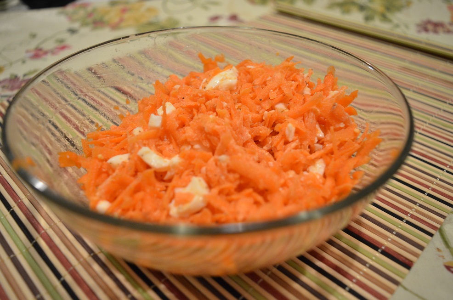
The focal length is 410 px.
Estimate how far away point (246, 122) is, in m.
0.248
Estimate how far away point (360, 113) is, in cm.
27.5
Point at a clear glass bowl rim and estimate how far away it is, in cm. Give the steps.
Pixel: (216, 227)
Edges: (9, 161), (406, 155)
Apparent span = sqrt((406 - 9)^2 + (161 - 155)^2) = 397 px
True span ≈ 16.4 cm
Distance = focal length * true span / apparent span = 410 * 16.4 / 397 = 16.9 cm
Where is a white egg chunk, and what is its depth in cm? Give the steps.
Pixel: (157, 159)
Edges: (137, 153), (176, 165)
Apparent span = sqrt((176 - 137)^2 + (165 - 153)^2) = 41 px
True span ≈ 2.2 cm
Distance = focal length * true span / apparent span = 410 * 2.2 / 41 = 22.0 cm
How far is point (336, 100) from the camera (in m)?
0.250
